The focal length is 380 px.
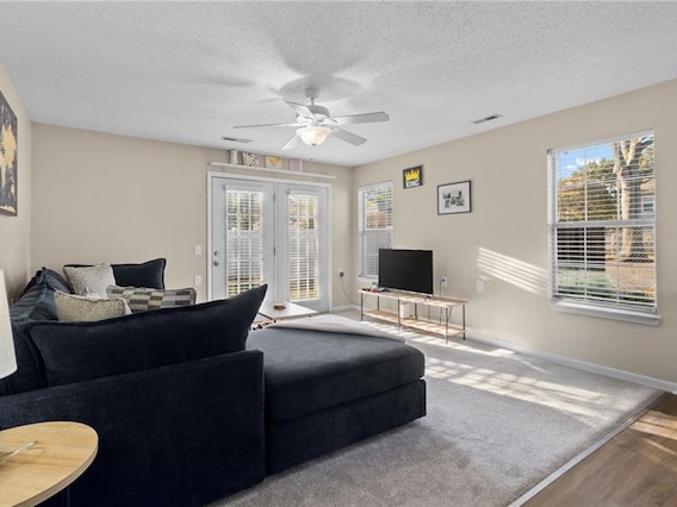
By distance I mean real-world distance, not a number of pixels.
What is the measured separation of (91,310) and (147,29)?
172cm

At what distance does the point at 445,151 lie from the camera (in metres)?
5.01

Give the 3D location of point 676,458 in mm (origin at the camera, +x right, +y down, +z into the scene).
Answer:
(1888, 1151, 2193)

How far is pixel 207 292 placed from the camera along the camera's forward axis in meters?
5.13

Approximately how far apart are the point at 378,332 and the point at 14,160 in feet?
10.2

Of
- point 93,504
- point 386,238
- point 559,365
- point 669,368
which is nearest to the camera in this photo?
point 93,504

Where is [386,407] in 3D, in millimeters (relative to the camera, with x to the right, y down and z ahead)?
(296, 956, 2368)

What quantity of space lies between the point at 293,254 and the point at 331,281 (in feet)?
2.87

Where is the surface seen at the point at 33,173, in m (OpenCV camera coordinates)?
(-3.27, -0.86, 3.98)

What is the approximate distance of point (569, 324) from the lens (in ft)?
12.5

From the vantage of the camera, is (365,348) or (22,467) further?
(365,348)

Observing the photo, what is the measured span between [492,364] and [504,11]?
2.98 m

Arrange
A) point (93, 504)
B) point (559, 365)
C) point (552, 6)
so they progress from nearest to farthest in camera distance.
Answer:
point (93, 504) → point (552, 6) → point (559, 365)

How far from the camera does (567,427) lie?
2518 mm

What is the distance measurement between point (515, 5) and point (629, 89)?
1941 millimetres

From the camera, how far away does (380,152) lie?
219 inches

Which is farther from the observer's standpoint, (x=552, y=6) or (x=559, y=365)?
(x=559, y=365)

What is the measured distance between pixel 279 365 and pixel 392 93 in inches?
98.0

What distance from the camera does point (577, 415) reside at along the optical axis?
8.84 feet

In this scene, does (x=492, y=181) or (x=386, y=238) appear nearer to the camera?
(x=492, y=181)

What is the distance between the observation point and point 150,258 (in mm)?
4704

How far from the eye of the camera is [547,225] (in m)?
3.97

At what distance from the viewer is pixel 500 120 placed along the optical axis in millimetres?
4116
